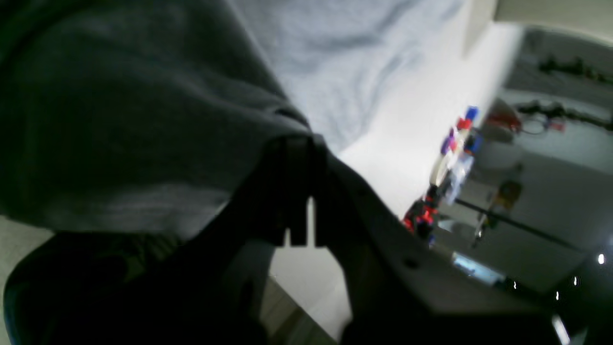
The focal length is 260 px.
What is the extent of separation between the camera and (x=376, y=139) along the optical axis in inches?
15.33

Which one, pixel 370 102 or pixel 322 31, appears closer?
pixel 322 31

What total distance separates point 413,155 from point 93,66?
573 millimetres

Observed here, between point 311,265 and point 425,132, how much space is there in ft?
1.32

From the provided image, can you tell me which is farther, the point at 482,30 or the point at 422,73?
the point at 482,30

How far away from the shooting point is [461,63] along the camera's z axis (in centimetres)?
60.2

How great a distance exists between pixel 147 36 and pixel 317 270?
36.9 cm

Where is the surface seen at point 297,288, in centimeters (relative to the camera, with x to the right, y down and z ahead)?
(-1.4, 16.4, 37.3)

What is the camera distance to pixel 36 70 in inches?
3.66

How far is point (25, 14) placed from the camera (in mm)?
87

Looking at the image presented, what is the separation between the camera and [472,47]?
625 mm

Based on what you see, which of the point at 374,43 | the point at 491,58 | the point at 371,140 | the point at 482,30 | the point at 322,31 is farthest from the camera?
the point at 491,58

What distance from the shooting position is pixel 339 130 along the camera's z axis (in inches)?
11.58

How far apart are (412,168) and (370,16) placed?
42.8 centimetres

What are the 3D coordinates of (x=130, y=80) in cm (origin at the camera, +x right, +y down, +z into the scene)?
(-7.4, -3.9, 10.9)

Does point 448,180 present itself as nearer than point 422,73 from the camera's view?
No

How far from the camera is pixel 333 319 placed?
56.6cm

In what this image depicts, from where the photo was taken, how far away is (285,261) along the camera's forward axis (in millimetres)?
320

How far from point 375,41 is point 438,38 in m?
0.22

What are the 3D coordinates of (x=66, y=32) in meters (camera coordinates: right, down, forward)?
(-0.089, -0.051, 0.095)

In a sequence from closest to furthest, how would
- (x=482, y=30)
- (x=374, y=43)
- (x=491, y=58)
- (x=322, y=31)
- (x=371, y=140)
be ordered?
(x=322, y=31)
(x=374, y=43)
(x=371, y=140)
(x=482, y=30)
(x=491, y=58)

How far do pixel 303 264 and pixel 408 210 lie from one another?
1.561 ft

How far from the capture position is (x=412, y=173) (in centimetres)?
62.8
